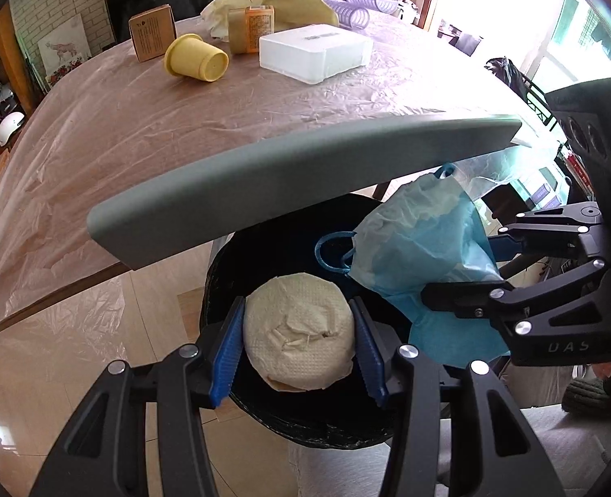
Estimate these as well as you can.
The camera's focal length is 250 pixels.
the open bin at (217, 280) z distance from camera (inches) ... 8
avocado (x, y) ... Not found
distance from the paper wad at (299, 333) to the surface at (278, 92) (inches) ... 5
